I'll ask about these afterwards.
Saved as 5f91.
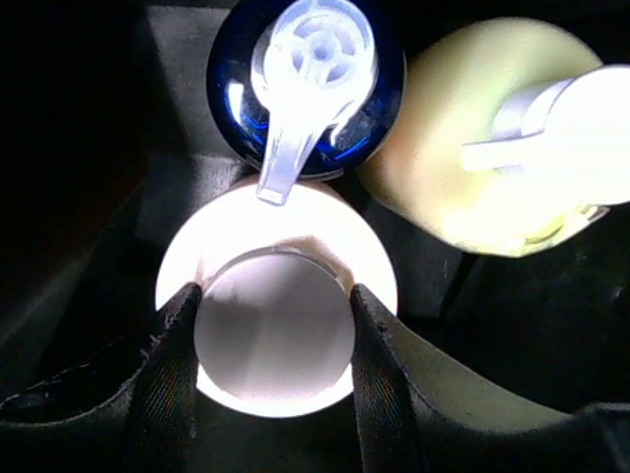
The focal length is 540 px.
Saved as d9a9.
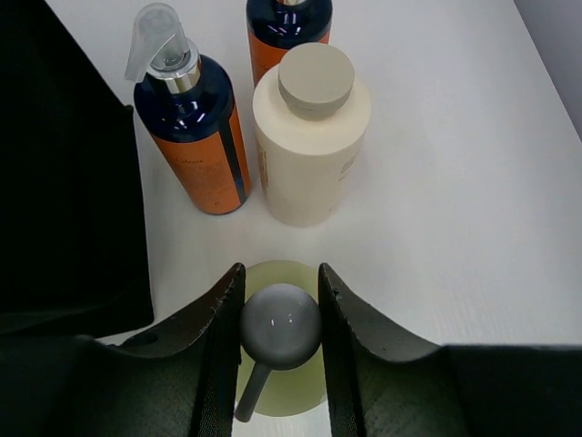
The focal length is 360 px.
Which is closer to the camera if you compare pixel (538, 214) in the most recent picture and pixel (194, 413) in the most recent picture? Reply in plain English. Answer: Looking at pixel (538, 214) in the most recent picture and pixel (194, 413) in the most recent picture, the camera sits closer to pixel (194, 413) in the most recent picture.
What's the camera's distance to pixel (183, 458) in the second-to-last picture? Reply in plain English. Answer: In camera coordinates, pixel (183, 458) in the second-to-last picture has a depth of 118 mm.
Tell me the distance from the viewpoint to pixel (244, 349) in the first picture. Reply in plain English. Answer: The distance between the lens and pixel (244, 349) in the first picture is 133 mm.
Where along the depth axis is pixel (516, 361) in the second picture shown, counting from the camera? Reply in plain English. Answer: Along the camera's viewing axis, pixel (516, 361) in the second picture shown is 34 mm out.
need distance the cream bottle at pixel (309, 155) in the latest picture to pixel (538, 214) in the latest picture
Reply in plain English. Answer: The segment joining the cream bottle at pixel (309, 155) in the latest picture and pixel (538, 214) in the latest picture has a length of 254 mm.
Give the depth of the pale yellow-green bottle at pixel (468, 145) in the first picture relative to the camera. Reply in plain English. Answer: The photo places the pale yellow-green bottle at pixel (468, 145) in the first picture at a depth of 124 mm.
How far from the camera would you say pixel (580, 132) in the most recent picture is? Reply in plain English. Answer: The estimated depth of pixel (580, 132) in the most recent picture from the camera is 379 mm.
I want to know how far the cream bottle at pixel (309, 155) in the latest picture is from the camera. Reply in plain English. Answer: The cream bottle at pixel (309, 155) in the latest picture has a depth from the camera of 197 mm.
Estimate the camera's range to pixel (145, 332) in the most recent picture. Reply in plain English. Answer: Judging by eye, pixel (145, 332) in the most recent picture is 81 mm from the camera.
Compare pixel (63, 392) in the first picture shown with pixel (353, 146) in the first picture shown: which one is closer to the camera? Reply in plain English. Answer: Between pixel (63, 392) in the first picture shown and pixel (353, 146) in the first picture shown, the one that comes first in depth is pixel (63, 392) in the first picture shown.
